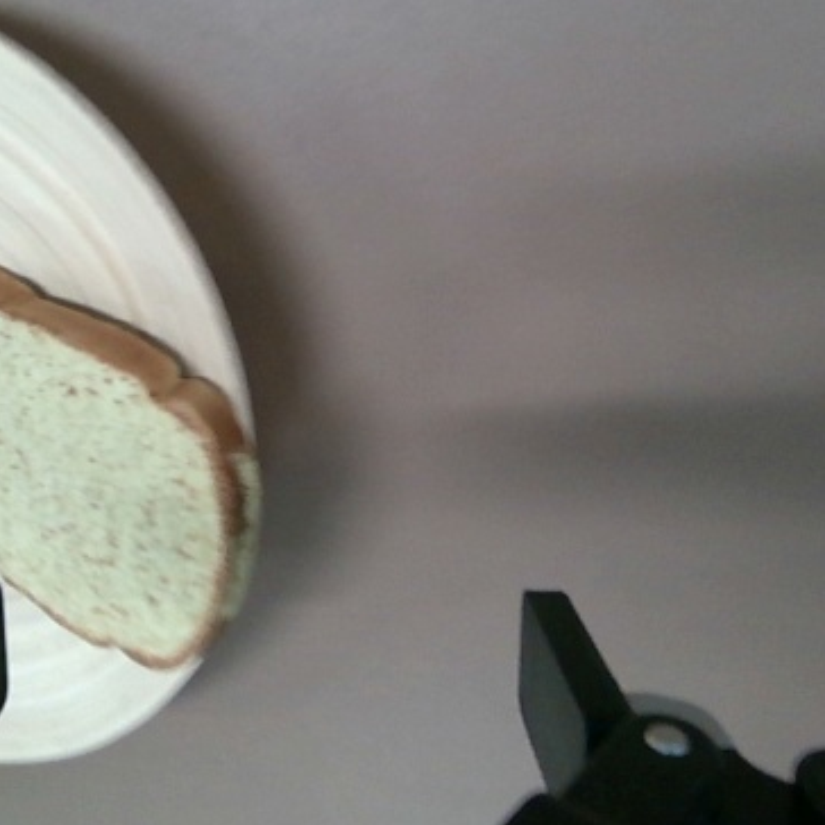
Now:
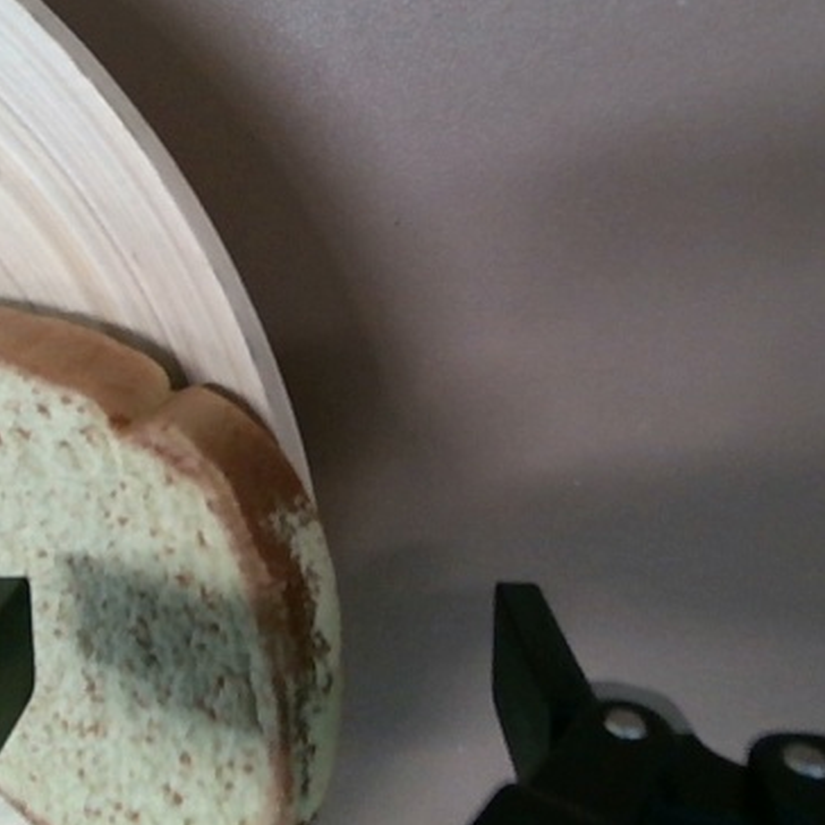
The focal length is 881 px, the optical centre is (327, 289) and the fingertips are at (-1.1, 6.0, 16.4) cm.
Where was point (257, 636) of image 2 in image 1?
[216, 515]
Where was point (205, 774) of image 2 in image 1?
[175, 588]
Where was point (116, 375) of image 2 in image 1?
[153, 367]
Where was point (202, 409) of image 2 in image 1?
[200, 392]
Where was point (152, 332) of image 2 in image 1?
[169, 339]
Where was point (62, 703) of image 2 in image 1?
[88, 546]
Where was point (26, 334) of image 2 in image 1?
[99, 334]
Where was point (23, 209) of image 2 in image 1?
[95, 251]
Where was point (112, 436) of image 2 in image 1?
[149, 402]
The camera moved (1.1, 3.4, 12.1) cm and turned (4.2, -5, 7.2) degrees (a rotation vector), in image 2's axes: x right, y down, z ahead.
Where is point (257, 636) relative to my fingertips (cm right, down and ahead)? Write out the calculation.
In image 1: (216, 515)
Lens distortion: small
Corrected for the turn = (216, 515) rotated by (-4.2, 5, -7.2) degrees = (325, 591)
Disparity in x = 325 - 257 = 68 px
Pixels from centre = 325 - 327 = -2 px
Depth = (focal length * move right - pixels from centre * move ahead) / disparity = (881 * 1.1 - (-2) * 12.1) / 68 = (969.1 - (-24.2)) / 68 = 993.3 / 68 = 14.6 cm
Right of the camera = (x - centre x) * depth / focal length = (257 - 327) * 14.6 / 881 = -1.2 cm
Down from the camera = (y - centre y) * depth / focal length = (636 - 289) * 14.6 / 881 = 5.8 cm
Offset = (right, down, depth) - fingertips = (-1.2, 5.8, 14.6) - (-1.1, 6.0, 16.4) = (-0.1, -0.2, -1.8) cm
Between the fingers? yes
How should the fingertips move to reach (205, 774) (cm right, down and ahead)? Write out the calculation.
In image 1: (175, 588)
Lens distortion: small
Corrected for the turn = (175, 588) rotated by (-4.2, 5, -7.2) degrees = (293, 671)
Disparity in y = 671 - 774 = -103 px
Pixels from centre = 671 - 289 = 382 px
Depth = (focal length * move down - pixels from centre * move ahead) / disparity = (881 * 3.4 - 382 * 12.1) / (-103) = (2995.4 - 4622.2) / (-103) = -1626.8 / (-103) = 15.8 cm
Right of the camera = (x - centre x) * depth / focal length = (205 - 327) * 15.8 / 881 = -2.2 cm
Down from the camera = (y - centre y) * depth / focal length = (774 - 289) * 15.8 / 881 = 8.7 cm
Offset = (right, down, depth) - fingertips = (-2.2, 8.7, 15.8) - (-1.1, 6.0, 16.4) = (-1.1, 2.7, -0.6) cm
Between the fingers? no
